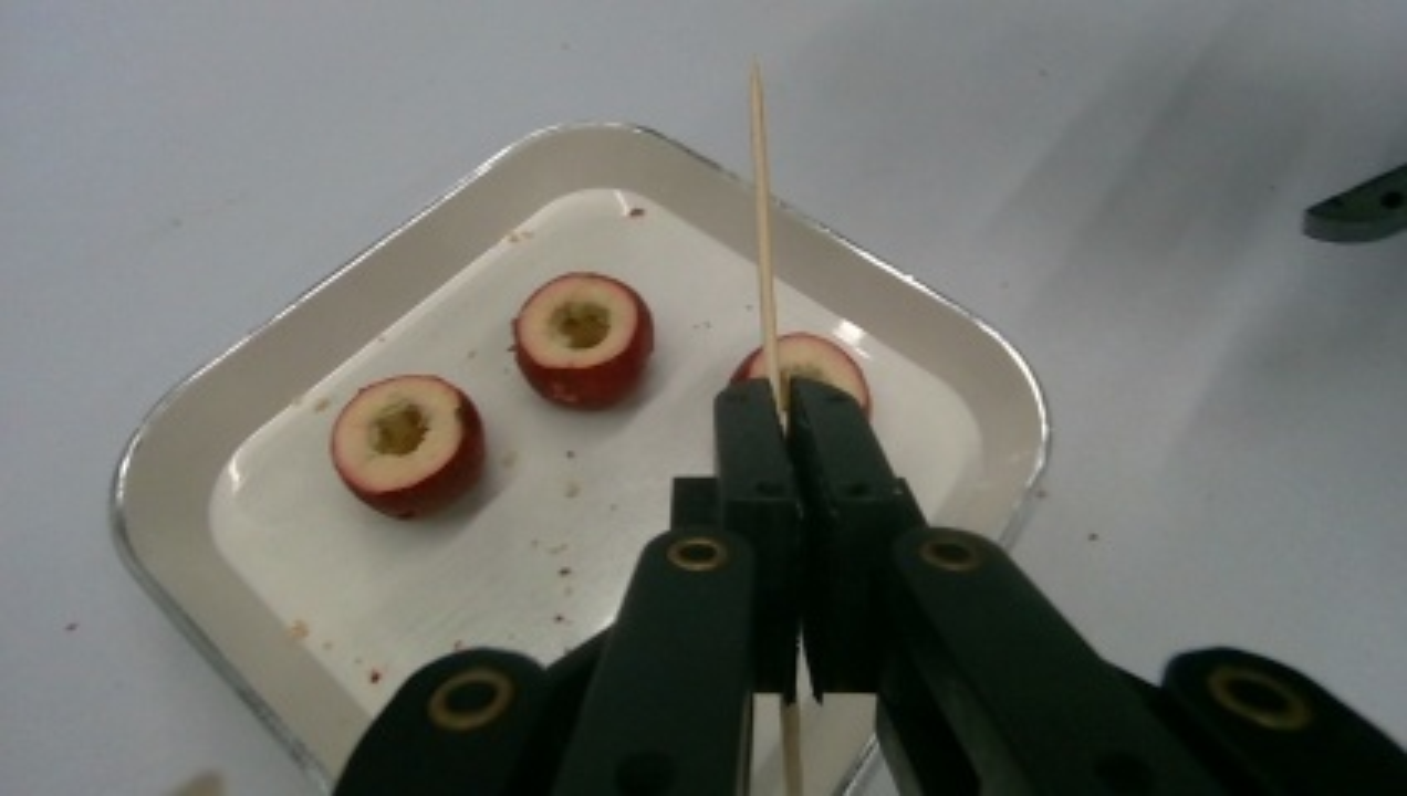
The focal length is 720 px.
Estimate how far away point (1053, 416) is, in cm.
17.3
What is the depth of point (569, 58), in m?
0.238
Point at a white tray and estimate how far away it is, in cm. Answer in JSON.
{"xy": [323, 595], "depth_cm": 14.4}
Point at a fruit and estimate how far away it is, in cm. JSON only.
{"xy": [406, 429], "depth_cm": 15.0}
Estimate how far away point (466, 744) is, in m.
0.051
